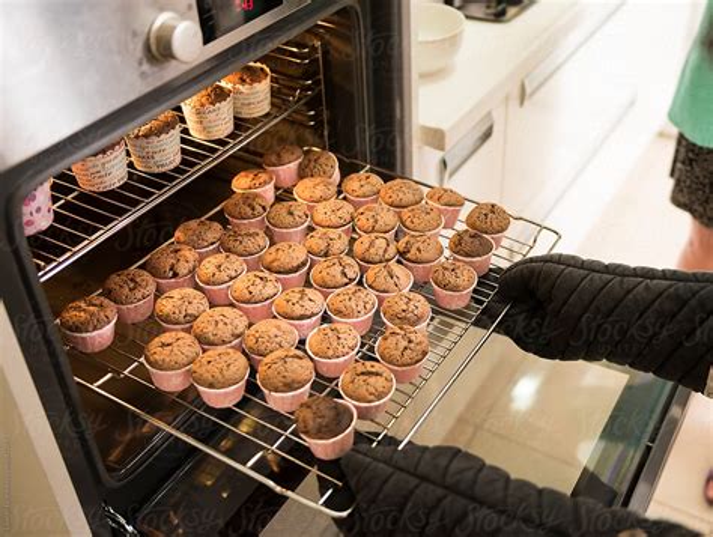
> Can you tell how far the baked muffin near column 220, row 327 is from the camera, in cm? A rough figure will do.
117 cm
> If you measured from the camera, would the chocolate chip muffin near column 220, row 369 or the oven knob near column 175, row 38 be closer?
the oven knob
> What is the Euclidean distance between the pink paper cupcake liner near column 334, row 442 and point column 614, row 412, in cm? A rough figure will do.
34 cm
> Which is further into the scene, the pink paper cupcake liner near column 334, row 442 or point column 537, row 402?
point column 537, row 402
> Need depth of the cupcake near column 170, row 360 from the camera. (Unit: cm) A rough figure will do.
113 cm
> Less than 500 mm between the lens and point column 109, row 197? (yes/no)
no
